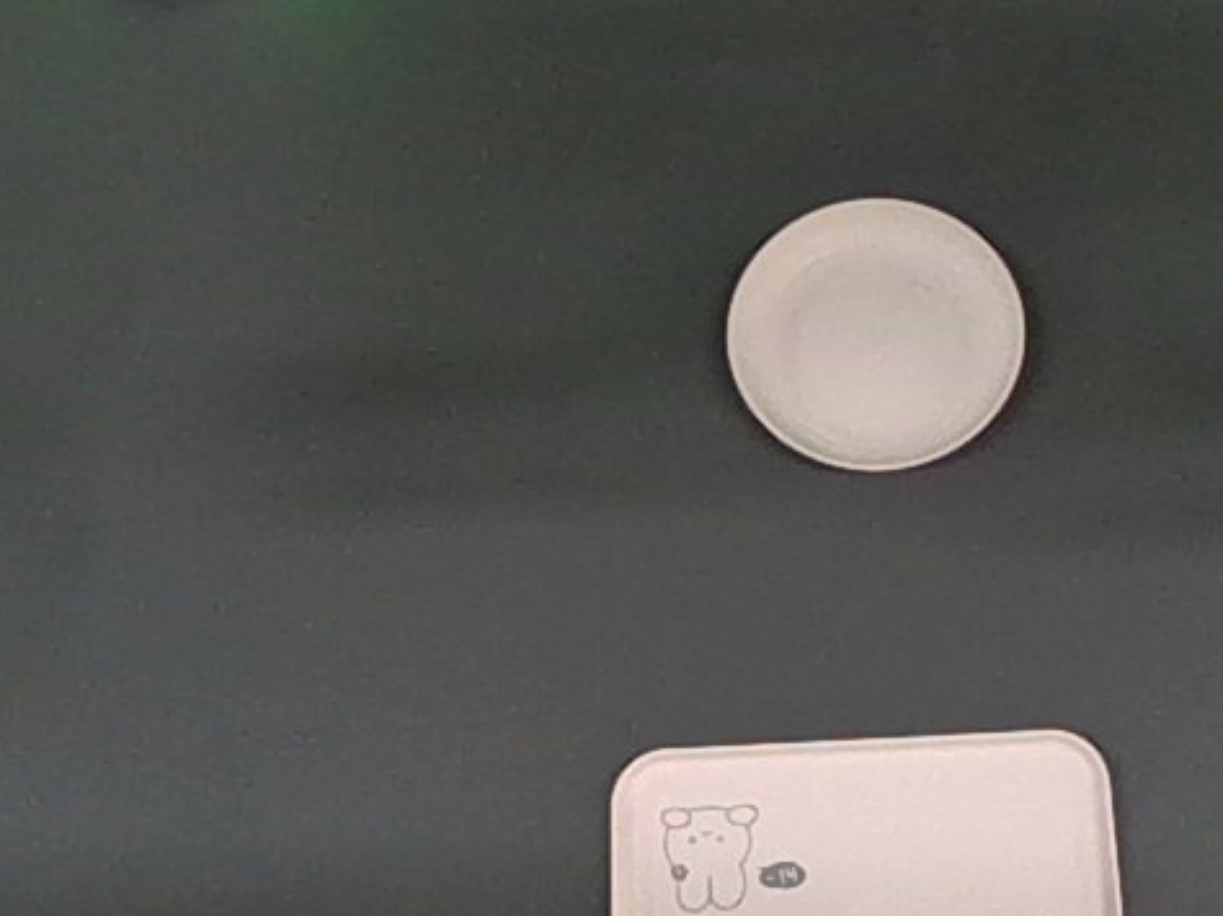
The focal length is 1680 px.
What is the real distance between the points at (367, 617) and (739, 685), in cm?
24.6
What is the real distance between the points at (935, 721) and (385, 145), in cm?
57.0
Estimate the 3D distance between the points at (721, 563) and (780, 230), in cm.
23.8
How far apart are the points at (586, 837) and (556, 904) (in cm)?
4.3
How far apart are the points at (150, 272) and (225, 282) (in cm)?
5.7
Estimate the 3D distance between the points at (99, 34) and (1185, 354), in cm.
83.1
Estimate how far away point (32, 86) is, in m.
1.243
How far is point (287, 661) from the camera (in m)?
1.079
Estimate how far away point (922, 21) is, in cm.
121.3
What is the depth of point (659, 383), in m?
1.141
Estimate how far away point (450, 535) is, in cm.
110.8
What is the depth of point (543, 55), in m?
1.234
